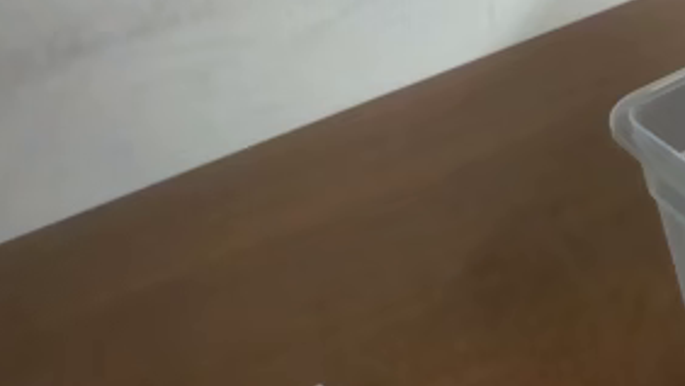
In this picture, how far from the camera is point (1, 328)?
54.5 centimetres

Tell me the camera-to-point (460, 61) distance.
62.3 centimetres

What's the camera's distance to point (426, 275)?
41.5 centimetres

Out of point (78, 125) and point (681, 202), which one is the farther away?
Point (78, 125)

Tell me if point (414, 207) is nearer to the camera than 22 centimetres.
No

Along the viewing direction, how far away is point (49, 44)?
59.3 centimetres

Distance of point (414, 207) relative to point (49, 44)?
30.1 centimetres

